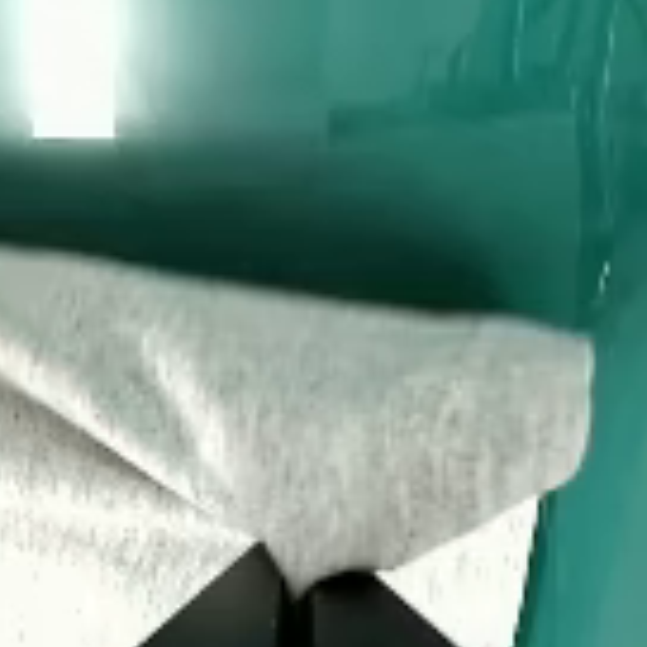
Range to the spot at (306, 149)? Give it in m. 0.236m.
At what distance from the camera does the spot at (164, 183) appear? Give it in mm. 241mm.
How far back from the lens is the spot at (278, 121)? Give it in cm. 23.4cm.
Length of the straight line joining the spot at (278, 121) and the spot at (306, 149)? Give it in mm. 9mm.
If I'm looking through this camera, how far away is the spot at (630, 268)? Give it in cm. 23.8cm.
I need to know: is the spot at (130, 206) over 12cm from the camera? Yes.
